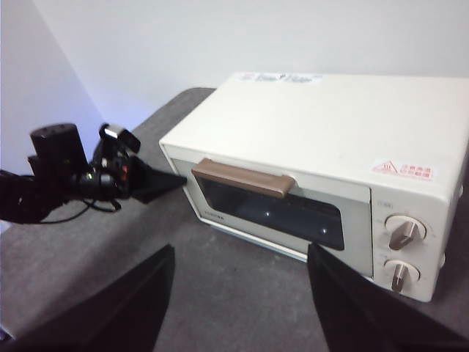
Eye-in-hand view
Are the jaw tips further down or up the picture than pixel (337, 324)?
Up
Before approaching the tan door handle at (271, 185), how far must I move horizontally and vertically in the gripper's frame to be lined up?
Right by 1.3 inches, down by 2.7 inches
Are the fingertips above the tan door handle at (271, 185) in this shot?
No
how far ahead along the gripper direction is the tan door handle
9.0 inches
